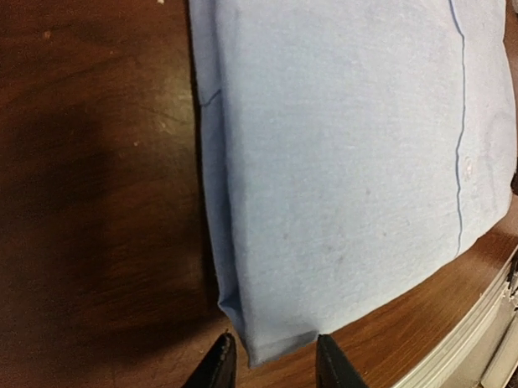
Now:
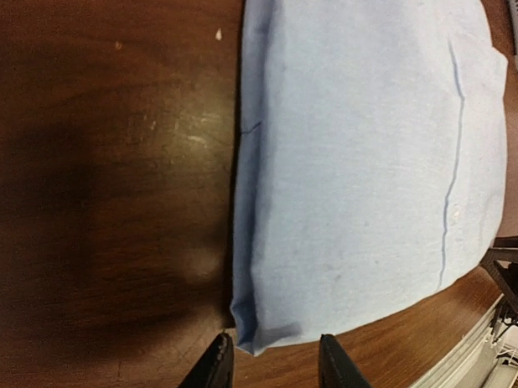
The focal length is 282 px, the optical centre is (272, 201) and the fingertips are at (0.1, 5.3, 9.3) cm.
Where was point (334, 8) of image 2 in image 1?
out of view
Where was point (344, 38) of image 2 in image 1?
out of view
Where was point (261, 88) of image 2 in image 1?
[215, 49]
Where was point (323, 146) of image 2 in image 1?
[302, 102]
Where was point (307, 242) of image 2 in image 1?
[298, 222]
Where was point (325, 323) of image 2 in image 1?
[330, 314]
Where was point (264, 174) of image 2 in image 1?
[230, 147]
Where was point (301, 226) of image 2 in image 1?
[288, 204]
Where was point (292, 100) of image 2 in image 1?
[254, 50]
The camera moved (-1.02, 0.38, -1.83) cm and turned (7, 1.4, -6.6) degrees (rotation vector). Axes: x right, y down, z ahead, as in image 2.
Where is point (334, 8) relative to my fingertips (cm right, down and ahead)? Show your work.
In image 1: out of view, so can't triangulate
Depth ≈ 10.2 cm
Right of the camera ≈ 2.7 cm
Down from the camera ≈ -8.4 cm
Offset = (right, down, depth) − fingertips = (2.7, -8.4, 10.2) − (0.1, 5.3, 9.3) = (2.6, -13.7, 0.9) cm
If I closed now, would that point be between the fingertips? no
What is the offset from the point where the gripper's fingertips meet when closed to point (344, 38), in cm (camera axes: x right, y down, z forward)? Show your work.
In image 1: out of view, so can't triangulate
Depth ≈ 10.5 cm
Right of the camera ≈ 3.1 cm
Down from the camera ≈ -7.0 cm
Offset = (right, down, depth) − fingertips = (3.1, -7.0, 10.5) − (0.1, 5.3, 9.3) = (3.0, -12.3, 1.2) cm
If I closed now, would that point be between the fingertips? no
